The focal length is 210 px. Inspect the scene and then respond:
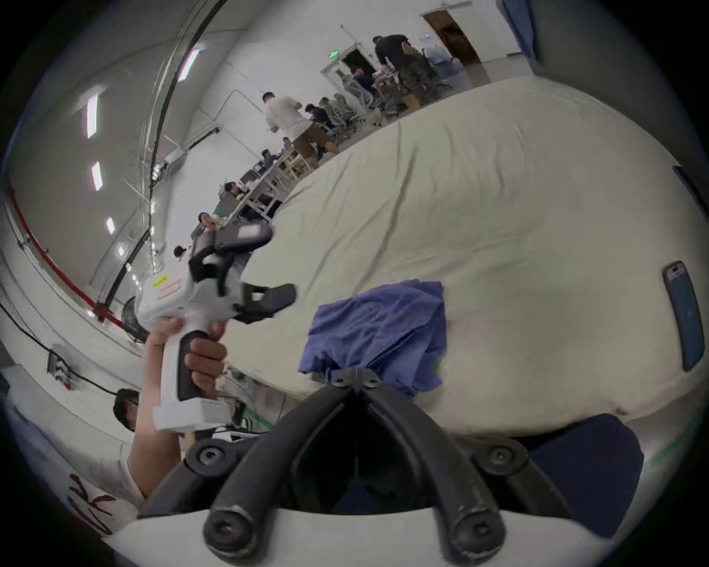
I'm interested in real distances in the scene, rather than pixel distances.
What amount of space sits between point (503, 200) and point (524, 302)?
8.37 inches

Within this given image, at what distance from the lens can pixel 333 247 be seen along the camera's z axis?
61.0 cm

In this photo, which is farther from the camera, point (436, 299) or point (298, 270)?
point (298, 270)

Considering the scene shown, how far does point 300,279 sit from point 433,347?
18.61 inches

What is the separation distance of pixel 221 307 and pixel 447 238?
0.385 meters

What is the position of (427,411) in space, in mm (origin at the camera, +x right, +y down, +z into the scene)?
(97, 169, 235)

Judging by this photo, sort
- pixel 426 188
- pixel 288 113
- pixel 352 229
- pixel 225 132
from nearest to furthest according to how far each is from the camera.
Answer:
pixel 426 188 < pixel 352 229 < pixel 288 113 < pixel 225 132

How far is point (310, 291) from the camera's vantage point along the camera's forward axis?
1.842 feet

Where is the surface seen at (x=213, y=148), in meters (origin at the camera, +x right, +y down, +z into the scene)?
(-6.377, -6.104, 6.760)

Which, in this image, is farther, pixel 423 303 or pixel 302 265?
pixel 302 265

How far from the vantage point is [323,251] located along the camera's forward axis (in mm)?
636

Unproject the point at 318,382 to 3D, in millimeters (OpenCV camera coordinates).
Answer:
(-72, 196, 382)

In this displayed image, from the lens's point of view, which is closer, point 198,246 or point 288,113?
point 198,246

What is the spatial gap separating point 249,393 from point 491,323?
170.6 centimetres

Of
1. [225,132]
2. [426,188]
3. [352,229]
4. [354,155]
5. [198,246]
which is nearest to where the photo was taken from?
[198,246]

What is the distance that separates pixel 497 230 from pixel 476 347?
0.205 meters

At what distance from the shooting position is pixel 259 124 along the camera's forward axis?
5865 mm

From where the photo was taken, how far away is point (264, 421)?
1129 mm

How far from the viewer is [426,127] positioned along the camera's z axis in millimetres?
697

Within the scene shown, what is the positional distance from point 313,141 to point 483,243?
10.443 ft

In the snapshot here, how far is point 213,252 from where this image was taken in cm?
20.5

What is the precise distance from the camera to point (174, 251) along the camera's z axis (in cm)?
278.3

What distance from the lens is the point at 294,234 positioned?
898 mm
